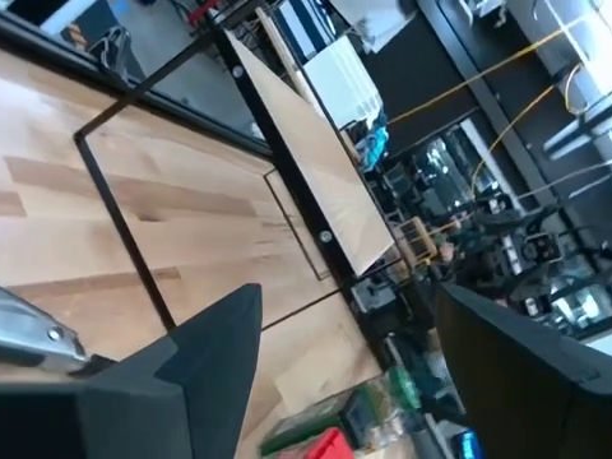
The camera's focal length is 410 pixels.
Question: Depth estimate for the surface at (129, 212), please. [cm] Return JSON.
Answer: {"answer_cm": 34.4}

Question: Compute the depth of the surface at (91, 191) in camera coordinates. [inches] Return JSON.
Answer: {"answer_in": 12.4}

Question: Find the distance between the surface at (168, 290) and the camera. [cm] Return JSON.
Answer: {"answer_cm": 33.7}

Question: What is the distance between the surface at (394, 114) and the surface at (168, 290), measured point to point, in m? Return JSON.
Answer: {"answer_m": 4.567}

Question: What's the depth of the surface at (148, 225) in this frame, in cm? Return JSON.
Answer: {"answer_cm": 35.7}

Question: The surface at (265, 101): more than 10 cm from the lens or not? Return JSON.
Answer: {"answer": true}

